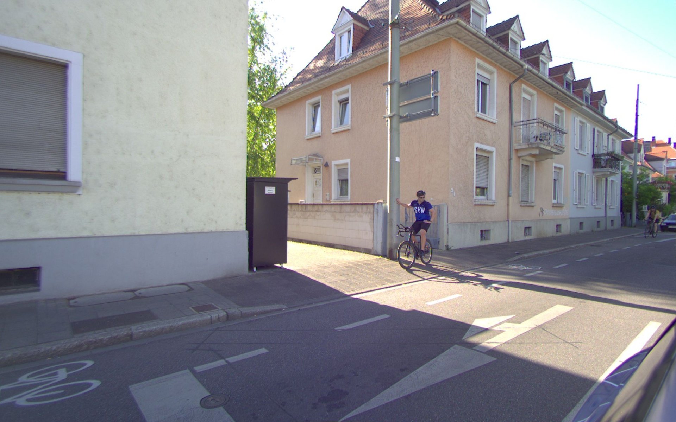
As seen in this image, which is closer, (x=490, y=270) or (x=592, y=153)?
(x=490, y=270)

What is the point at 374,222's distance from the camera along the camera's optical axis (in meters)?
10.1

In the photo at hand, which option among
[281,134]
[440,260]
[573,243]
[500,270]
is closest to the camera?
[500,270]

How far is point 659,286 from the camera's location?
22.7 feet

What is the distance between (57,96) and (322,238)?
812cm

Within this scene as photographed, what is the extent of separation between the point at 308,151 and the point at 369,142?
14.5 ft

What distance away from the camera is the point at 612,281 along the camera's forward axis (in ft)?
24.1

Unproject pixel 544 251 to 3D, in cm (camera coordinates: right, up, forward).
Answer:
(738, -152, 1222)

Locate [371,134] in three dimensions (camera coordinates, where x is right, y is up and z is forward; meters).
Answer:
(1.62, 2.97, 14.95)

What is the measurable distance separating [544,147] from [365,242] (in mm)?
10703

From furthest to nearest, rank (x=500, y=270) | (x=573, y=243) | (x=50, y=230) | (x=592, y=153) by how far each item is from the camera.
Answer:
(x=592, y=153)
(x=573, y=243)
(x=500, y=270)
(x=50, y=230)

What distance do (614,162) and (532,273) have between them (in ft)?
67.6

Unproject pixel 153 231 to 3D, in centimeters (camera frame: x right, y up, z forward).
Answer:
(-315, -42, 612)

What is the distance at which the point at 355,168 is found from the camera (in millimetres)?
15728

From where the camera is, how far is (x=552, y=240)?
51.3 ft

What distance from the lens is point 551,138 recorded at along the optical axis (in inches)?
612

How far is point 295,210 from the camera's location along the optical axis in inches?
525

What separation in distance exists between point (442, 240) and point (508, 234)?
15.5 feet

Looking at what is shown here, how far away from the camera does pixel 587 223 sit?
22.2 m

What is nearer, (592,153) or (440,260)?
(440,260)

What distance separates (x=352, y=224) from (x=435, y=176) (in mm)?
3873

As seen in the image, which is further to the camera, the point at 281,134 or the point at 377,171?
the point at 281,134

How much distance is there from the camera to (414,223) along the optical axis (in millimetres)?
9219
